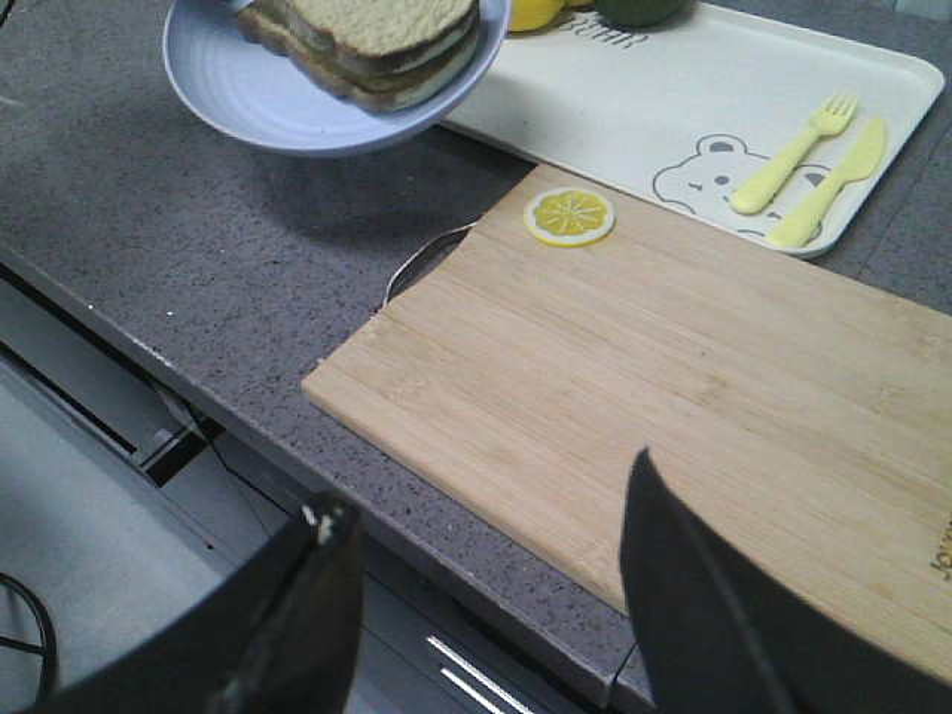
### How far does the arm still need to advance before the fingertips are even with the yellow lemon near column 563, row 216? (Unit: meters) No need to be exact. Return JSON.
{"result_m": 0.37}

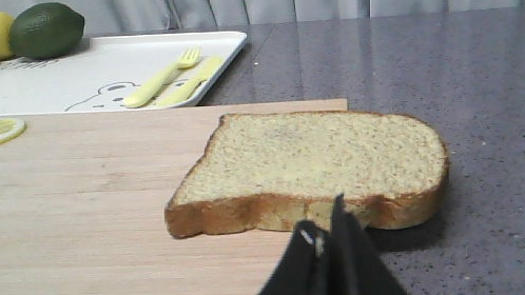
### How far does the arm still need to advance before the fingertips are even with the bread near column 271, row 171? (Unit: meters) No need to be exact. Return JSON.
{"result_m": 0.15}

